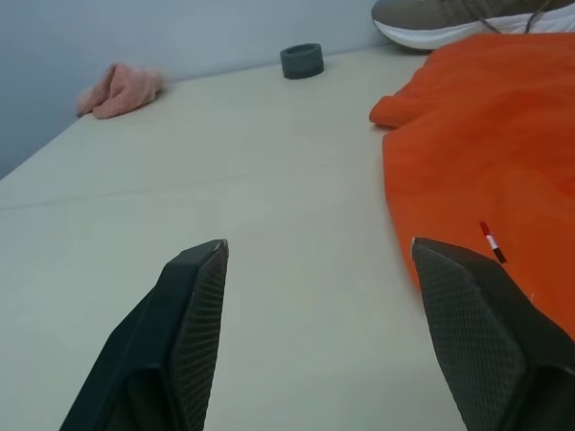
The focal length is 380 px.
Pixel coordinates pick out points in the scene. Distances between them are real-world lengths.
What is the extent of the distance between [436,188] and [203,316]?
20.4 centimetres

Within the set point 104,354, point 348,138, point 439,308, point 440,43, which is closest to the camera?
point 104,354

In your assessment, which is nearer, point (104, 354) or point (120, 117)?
point (104, 354)

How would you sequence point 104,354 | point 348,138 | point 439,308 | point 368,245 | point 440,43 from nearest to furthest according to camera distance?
1. point 104,354
2. point 439,308
3. point 368,245
4. point 348,138
5. point 440,43

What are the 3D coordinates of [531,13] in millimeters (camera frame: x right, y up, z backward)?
(307, 255, -468)

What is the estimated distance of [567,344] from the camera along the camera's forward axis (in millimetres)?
60

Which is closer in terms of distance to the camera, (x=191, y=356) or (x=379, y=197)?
(x=191, y=356)

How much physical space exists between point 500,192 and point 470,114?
65 millimetres

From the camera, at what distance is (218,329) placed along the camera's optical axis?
0.089 meters

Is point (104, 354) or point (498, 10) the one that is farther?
point (498, 10)

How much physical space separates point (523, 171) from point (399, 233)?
96 millimetres

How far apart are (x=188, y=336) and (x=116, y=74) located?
24.94 inches

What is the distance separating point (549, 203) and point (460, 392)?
176 millimetres

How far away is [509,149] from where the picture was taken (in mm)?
250

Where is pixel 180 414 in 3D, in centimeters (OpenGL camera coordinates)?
(-1.8, -3.4, -6.4)

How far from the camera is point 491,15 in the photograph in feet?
1.593

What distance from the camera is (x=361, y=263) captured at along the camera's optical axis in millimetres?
225

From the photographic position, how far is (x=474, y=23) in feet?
1.625

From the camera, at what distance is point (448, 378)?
8.1 centimetres

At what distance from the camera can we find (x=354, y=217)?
263mm

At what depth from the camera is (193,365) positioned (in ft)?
0.228

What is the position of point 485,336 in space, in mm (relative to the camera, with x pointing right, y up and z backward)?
(35, -22, -66)
